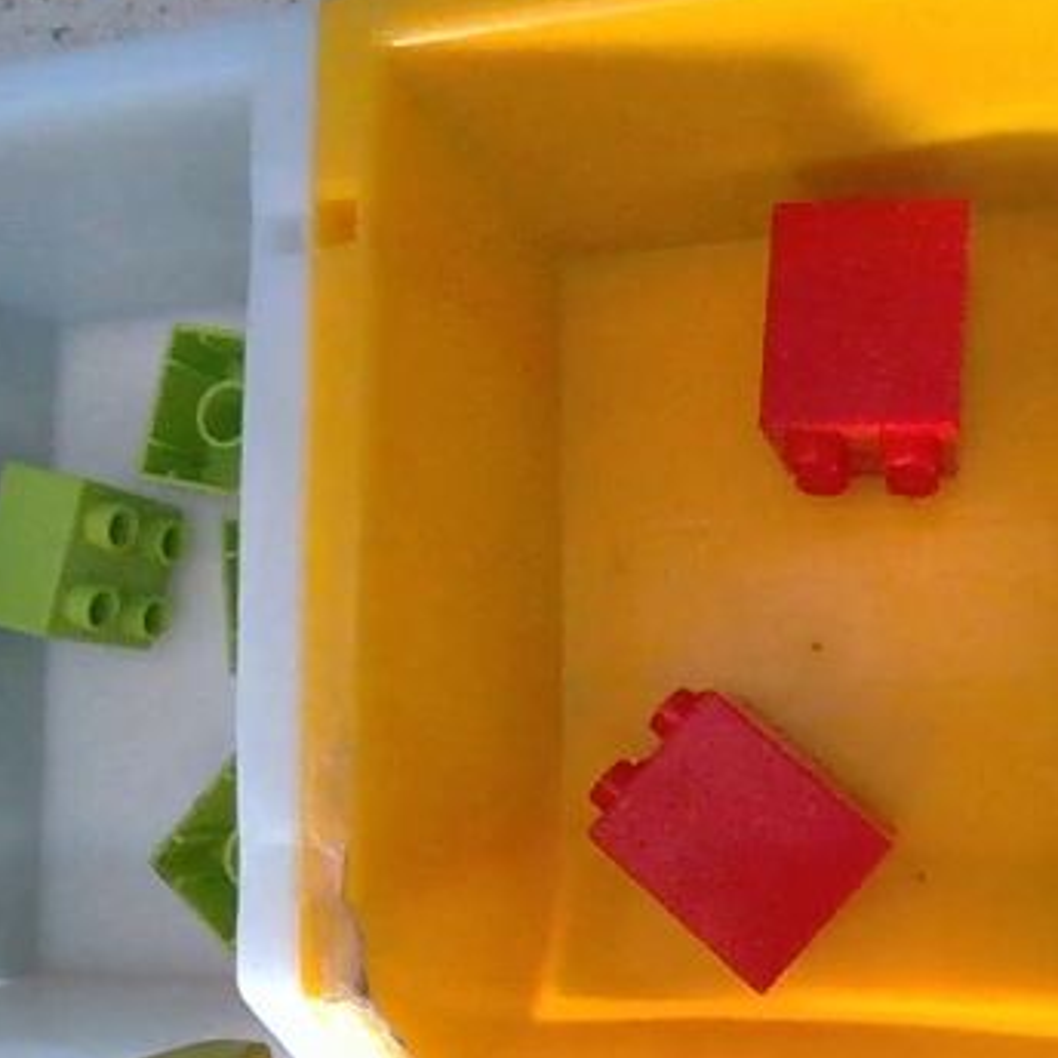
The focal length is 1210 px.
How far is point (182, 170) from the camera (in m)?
0.198
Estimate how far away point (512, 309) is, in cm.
21.5
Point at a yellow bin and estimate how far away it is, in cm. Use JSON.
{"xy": [564, 533], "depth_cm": 23.5}
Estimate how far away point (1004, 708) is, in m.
0.213
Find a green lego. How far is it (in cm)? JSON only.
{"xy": [81, 552], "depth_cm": 23.5}
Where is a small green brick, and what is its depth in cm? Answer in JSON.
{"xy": [195, 859], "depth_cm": 22.6}
